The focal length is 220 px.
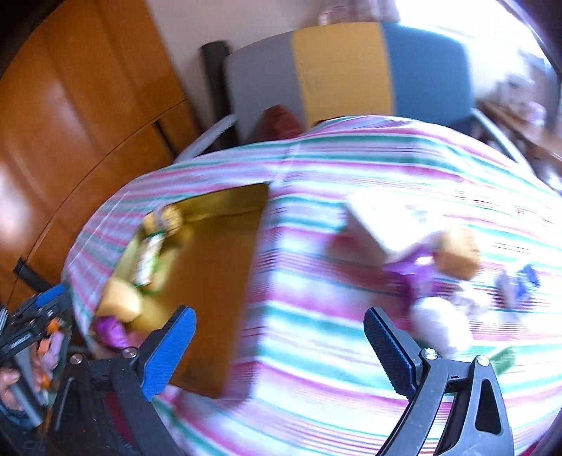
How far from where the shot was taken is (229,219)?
361mm

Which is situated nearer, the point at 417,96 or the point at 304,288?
the point at 304,288

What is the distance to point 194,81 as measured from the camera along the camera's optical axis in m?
1.068

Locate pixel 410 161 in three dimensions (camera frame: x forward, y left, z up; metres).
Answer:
(0.320, -0.239, 0.153)

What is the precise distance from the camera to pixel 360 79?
2.010 ft

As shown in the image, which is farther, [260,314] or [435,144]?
[435,144]

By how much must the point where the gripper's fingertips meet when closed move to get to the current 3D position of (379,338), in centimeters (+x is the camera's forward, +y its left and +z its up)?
(-4.2, -4.6, -0.8)

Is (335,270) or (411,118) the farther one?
(411,118)

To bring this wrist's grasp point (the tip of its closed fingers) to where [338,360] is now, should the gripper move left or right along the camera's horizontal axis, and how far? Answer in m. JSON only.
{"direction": "right", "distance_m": 0.057}

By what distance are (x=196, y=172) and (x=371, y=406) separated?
607mm

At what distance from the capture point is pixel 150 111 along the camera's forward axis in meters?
0.931

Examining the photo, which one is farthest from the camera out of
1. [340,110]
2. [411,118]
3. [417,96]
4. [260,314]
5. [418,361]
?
[340,110]

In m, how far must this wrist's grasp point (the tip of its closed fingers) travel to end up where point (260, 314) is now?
0.117

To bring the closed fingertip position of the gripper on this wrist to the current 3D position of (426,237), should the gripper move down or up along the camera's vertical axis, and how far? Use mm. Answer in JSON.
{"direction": "up", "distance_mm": 45}

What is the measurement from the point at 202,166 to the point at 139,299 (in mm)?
395

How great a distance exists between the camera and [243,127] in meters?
0.978

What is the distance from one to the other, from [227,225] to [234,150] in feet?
0.943

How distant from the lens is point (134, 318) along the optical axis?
27.8 centimetres

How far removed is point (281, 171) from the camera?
414mm

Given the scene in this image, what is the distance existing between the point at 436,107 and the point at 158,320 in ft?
3.458

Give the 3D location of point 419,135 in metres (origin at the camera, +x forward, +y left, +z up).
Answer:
(0.310, -0.269, 0.211)

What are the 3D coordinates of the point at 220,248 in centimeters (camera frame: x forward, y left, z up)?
(32.3, 9.0, -0.5)

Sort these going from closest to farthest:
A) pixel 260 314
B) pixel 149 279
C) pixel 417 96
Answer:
pixel 260 314 < pixel 149 279 < pixel 417 96

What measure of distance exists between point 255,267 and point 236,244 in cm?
5.8

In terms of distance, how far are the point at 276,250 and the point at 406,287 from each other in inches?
6.65

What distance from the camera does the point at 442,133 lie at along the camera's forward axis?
300mm

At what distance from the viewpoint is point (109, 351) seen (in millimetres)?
249
